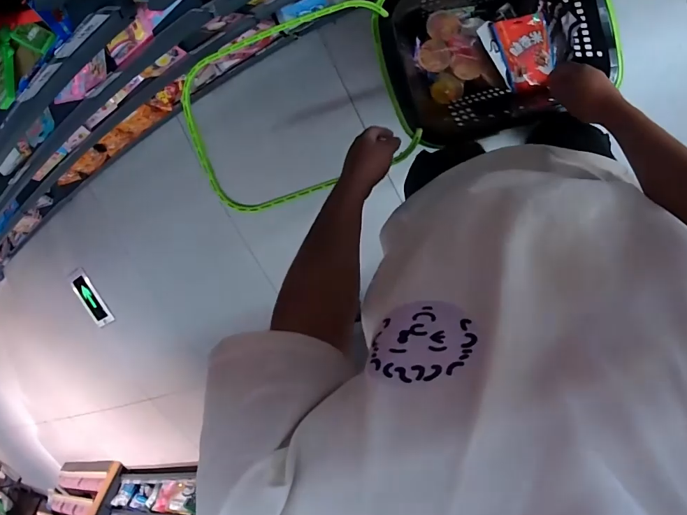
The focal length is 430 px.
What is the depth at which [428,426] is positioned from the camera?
0.709ft

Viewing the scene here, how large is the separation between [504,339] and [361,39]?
45.56 inches

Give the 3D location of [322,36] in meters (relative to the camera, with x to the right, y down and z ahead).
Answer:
(-0.089, -0.625, 1.133)

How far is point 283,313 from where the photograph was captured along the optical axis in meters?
0.437

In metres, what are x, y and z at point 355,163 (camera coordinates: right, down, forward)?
(0.014, -0.128, 0.582)

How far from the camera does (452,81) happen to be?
1045 millimetres

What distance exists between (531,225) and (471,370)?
0.146m

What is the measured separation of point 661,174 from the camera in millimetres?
334

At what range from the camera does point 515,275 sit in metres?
0.283

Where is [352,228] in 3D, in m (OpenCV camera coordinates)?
(0.011, -0.036, 0.532)

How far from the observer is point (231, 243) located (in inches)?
60.07

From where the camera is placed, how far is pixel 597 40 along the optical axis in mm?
758

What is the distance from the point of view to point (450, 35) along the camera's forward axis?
96.6 centimetres

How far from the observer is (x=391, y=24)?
77.6 cm
